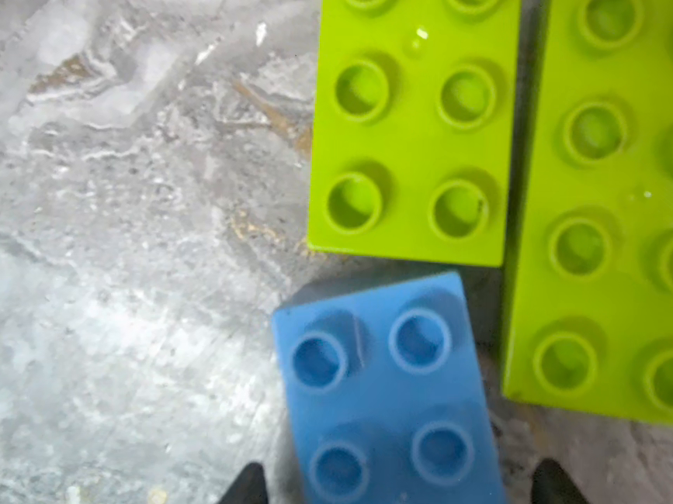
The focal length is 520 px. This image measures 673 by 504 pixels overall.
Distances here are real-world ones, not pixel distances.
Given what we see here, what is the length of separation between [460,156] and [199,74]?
5.7cm

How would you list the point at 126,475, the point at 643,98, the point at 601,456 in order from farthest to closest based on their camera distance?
the point at 126,475, the point at 601,456, the point at 643,98

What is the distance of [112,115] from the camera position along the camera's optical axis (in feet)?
0.360

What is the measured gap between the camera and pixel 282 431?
11.0cm

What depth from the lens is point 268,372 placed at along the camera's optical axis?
110 millimetres

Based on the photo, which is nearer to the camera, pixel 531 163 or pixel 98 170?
pixel 531 163

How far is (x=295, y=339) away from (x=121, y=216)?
1.94 inches

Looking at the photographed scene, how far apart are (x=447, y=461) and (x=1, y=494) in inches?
3.84

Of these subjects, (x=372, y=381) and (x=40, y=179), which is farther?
(x=40, y=179)

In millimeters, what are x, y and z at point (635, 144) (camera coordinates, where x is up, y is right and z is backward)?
(15, 45, -73)

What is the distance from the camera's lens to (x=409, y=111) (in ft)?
0.259

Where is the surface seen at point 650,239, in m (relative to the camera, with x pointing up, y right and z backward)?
(0.002, 0.048, -0.074)

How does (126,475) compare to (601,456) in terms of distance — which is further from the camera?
(126,475)

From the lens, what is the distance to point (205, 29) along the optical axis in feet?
0.341

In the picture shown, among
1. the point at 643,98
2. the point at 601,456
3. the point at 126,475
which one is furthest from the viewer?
the point at 126,475

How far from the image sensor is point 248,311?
0.357 ft

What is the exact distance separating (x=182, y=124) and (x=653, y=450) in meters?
0.109

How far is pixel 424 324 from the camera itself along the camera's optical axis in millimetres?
84

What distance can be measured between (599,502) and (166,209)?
0.329ft

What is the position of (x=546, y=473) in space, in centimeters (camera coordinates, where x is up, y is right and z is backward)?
(-3.5, 3.6, -8.9)

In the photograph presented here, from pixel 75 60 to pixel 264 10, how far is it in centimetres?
4.0

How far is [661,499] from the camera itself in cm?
9.7

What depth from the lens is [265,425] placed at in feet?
0.364
